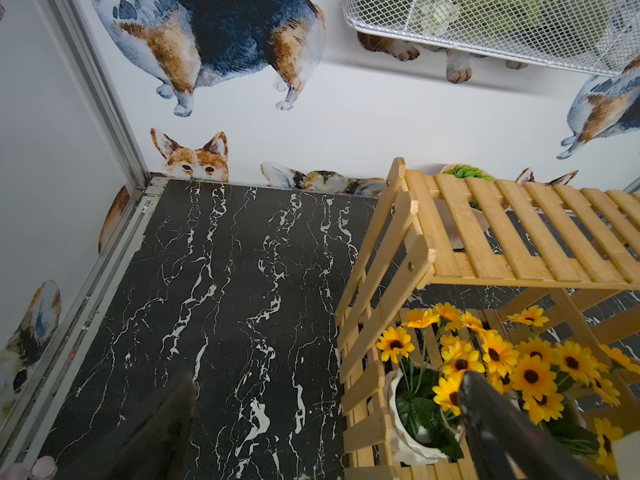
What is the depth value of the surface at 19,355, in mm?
361mm
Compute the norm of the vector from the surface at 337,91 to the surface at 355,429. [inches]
18.7in
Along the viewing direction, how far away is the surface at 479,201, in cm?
21.6cm
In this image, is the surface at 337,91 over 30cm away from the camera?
Yes
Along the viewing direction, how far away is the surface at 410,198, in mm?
184mm
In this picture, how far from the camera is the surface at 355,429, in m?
0.295m
